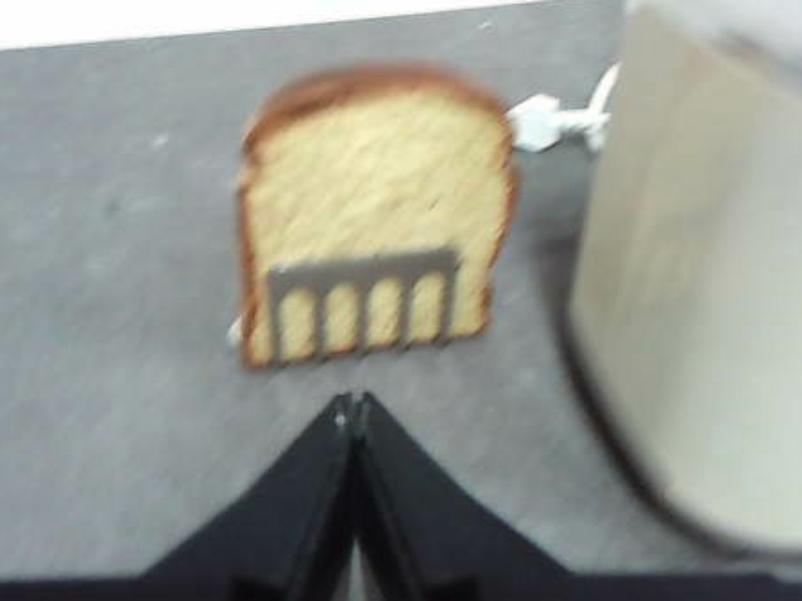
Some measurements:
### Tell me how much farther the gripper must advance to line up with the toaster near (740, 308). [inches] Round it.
4 in or so.

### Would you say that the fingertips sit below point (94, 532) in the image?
No.

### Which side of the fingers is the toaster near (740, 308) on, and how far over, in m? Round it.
About 0.11 m to the right.

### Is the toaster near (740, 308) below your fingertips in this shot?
No.

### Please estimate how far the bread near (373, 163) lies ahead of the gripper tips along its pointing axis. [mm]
178 mm ahead.

